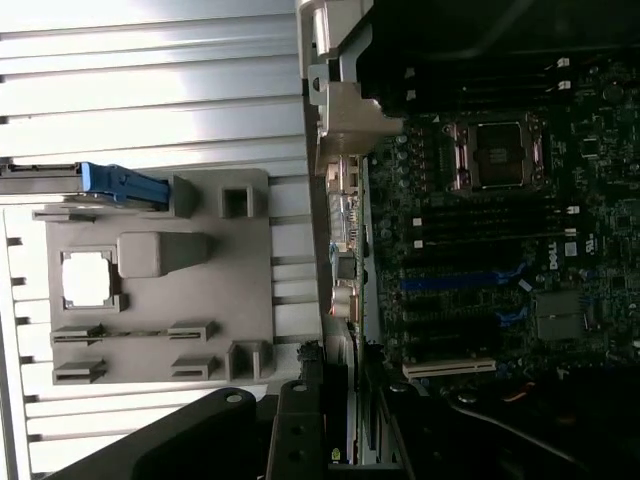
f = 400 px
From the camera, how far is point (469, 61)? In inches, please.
About 14.4 in

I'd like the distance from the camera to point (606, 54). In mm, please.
About 370 mm

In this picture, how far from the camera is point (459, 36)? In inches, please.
About 13.0 in

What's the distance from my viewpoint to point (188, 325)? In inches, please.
About 14.7 in

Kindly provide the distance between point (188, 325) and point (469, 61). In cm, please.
About 36.4 cm

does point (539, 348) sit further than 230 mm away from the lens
Yes

